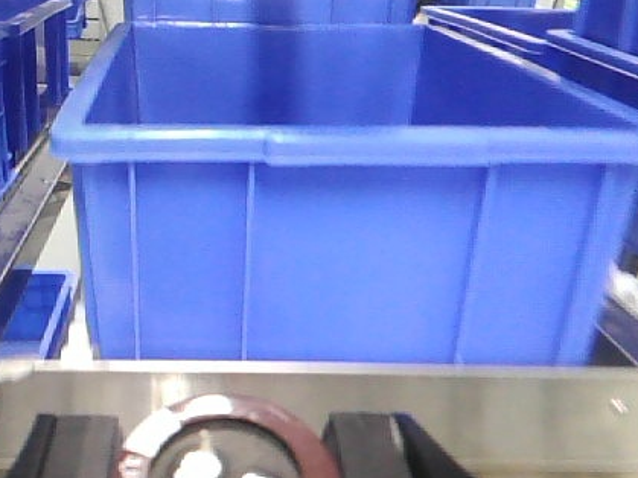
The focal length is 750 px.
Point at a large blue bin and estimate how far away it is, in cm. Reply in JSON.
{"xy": [288, 201], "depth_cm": 43.0}
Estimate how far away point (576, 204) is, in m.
0.44
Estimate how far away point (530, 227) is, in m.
0.44
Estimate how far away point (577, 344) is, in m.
0.48
